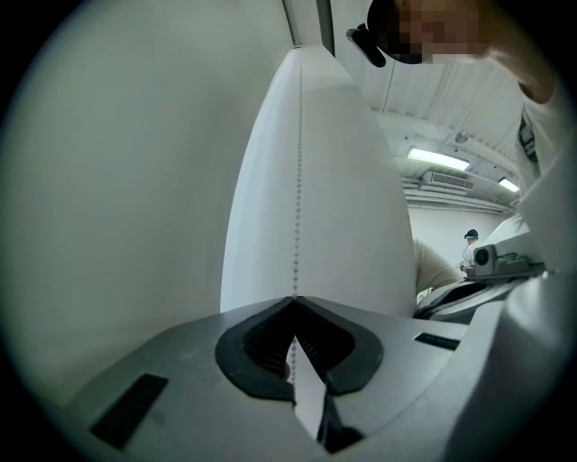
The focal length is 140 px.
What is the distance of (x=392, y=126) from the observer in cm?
110.9

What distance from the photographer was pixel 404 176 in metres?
1.951

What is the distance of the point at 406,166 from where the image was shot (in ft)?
5.657
